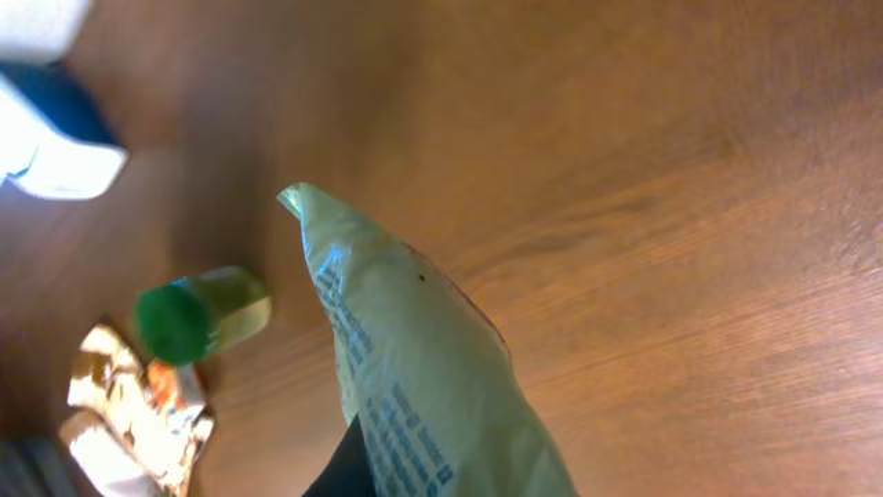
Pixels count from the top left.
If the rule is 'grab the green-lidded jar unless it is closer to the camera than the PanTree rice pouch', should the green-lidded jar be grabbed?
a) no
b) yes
b
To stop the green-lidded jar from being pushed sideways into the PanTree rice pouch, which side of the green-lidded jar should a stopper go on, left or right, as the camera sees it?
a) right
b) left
a
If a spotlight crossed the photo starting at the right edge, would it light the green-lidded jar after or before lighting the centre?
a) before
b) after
b
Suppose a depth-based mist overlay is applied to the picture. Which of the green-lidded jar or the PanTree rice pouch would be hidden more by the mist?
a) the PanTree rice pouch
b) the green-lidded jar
b
